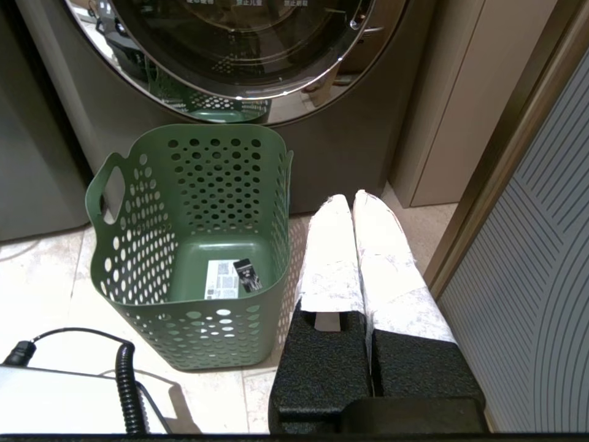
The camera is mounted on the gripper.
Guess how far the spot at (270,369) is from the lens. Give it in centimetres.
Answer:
About 75.2 centimetres.
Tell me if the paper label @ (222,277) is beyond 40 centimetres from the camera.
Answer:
Yes.
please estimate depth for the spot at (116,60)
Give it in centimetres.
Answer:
About 64.8 centimetres.
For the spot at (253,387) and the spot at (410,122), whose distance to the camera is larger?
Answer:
The spot at (410,122).
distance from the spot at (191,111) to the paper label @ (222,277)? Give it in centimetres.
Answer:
About 36.1 centimetres.
